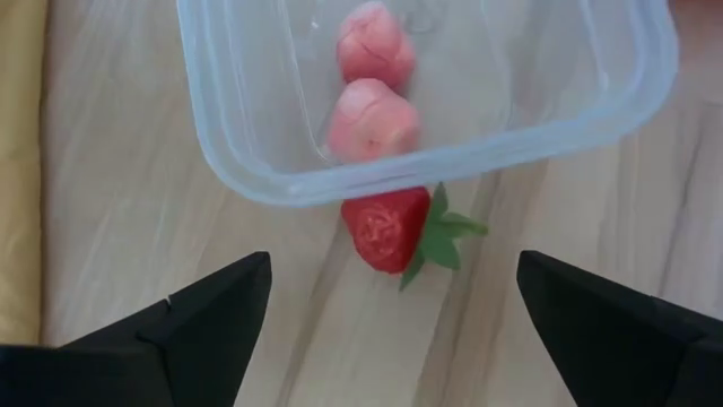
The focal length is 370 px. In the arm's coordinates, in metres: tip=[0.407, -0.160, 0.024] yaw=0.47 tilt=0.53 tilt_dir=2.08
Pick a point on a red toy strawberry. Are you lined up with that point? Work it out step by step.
Red toy strawberry: pixel (404, 230)
Going straight down, the gripper lands at: (397, 271)
Gap right in the image ≈ 0.002 m
Gap up in the image ≈ 0.013 m
Image right, in the arm's axes = (cos(yaw), sin(yaw)) = (cos(0.47), sin(0.47)) = (0.892, 0.453)
Image up, in the arm's axes = (-sin(yaw), cos(yaw)) = (-0.453, 0.892)
Move = gap right · image right + gap up · image up = 0.002 · (0.892, 0.453) + 0.013 · (-0.453, 0.892) = (-0.004, 0.013) m
Target = tip + move = (0.407, -0.160) + (-0.004, 0.013) = (0.403, -0.147) m
Distance to move = √((-0.004)² + 0.013²) = 0.014 m
Lined up (within 0.02 m)? 0.014 < 0.02, so yes
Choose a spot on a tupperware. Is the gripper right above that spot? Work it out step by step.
Tupperware: pixel (546, 72)
Going straight down, the gripper lands at: (397, 271)
Gap right in the image ≈ 0.062 m
Gap up in the image ≈ 0.078 m
Image right, in the arm's axes = (cos(yaw), sin(yaw)) = (cos(0.47), sin(0.47)) = (0.892, 0.453)
Image up, in the arm's axes = (-sin(yaw), cos(yaw)) = (-0.453, 0.892)
Move = gap right · image right + gap up · image up = 0.062 · (0.892, 0.453) + 0.078 · (-0.453, 0.892) = (0.020, 0.098) m
Target = tip + move = (0.407, -0.160) + (0.020, 0.098) = (0.427, -0.062) m
Distance to move = √(0.020² + 0.098²) = 0.100 m
Lined up (within 0.02 m)? 0.100 ≥ 0.02, so no
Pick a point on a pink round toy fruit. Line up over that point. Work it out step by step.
Pink round toy fruit: pixel (375, 50)
Going straight down, the gripper lands at: (397, 271)
Gap right in the image ≈ -0.007 m
Gap up in the image ≈ 0.073 m
Image right, in the arm's axes = (cos(yaw), sin(yaw)) = (cos(0.47), sin(0.47)) = (0.892, 0.453)
Image up, in the arm's axes = (-sin(yaw), cos(yaw)) = (-0.453, 0.892)
Move = gap right · image right + gap up · image up = -0.007 · (0.892, 0.453) + 0.073 · (-0.453, 0.892) = (-0.039, 0.062) m
Target = tip + move = (0.407, -0.160) + (-0.039, 0.062) = (0.368, -0.098) m
Distance to move = √((-0.039)² + 0.062²) = 0.073 m
Lined up to begin with (within 0.02 m)? 0.073 ≥ 0.02, so no
